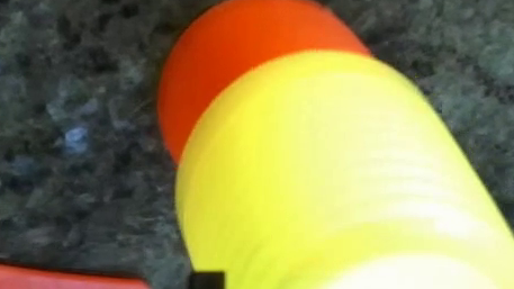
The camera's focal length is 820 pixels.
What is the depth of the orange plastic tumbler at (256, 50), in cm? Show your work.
Physical span ≈ 6.3 cm
Opposite edges: (158, 107), (328, 10)
Span in the image = √((328 - 158)² + (107 - 10)²) = 196 px
Distance from the camera = focal length · physical span / span in the image = 820 · 6.3 / 196 = 26.4 cm
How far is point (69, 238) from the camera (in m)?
0.30
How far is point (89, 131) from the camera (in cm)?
28.6
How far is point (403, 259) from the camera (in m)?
0.14
